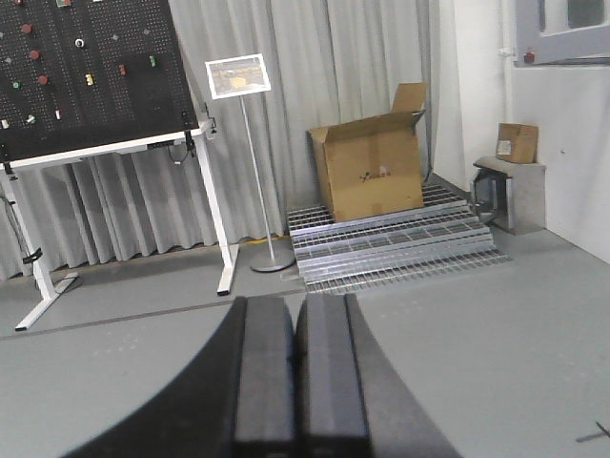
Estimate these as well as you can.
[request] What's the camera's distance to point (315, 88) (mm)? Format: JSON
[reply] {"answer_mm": 2988}
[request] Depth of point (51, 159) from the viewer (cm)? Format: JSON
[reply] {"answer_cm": 224}
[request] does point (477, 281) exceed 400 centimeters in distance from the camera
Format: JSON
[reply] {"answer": false}
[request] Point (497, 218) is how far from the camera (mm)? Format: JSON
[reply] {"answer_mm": 2717}
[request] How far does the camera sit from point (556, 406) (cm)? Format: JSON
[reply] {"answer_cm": 137}
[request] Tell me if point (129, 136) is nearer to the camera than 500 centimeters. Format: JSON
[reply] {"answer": true}
